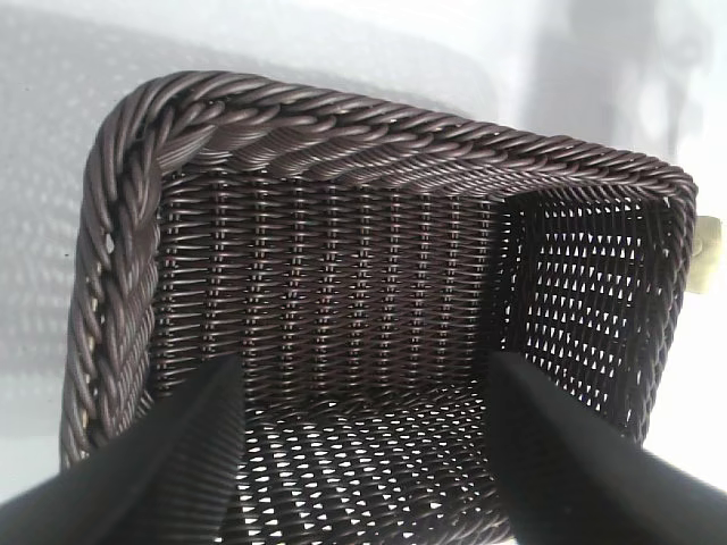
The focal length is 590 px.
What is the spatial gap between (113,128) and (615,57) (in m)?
0.381

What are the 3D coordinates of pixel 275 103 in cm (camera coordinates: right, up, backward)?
(-2.9, 4.7, -18.0)

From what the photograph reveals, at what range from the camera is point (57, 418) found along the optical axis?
0.282m

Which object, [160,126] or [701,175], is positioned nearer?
[160,126]

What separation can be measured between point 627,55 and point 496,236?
180 millimetres

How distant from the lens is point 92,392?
6.85 inches

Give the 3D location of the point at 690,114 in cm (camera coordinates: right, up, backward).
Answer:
(26.2, 11.8, -48.5)

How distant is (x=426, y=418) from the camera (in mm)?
350

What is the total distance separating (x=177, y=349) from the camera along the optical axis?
0.288 m

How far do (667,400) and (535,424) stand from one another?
0.525 metres

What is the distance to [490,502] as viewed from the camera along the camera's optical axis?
0.291 metres

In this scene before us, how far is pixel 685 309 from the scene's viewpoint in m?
0.536

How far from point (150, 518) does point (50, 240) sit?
23.4 cm

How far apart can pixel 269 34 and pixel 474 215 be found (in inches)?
6.30

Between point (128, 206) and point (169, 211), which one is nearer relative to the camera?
point (128, 206)

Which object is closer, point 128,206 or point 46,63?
point 128,206

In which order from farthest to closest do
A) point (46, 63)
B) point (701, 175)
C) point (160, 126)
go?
point (701, 175) → point (46, 63) → point (160, 126)

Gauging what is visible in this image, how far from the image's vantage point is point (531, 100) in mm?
396

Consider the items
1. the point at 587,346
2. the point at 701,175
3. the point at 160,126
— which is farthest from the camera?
the point at 701,175

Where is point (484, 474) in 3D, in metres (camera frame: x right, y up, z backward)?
(0.060, -0.115, -0.313)

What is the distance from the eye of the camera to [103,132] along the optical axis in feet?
0.528

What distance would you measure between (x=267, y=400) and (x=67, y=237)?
0.129m

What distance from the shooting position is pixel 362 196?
1.055ft
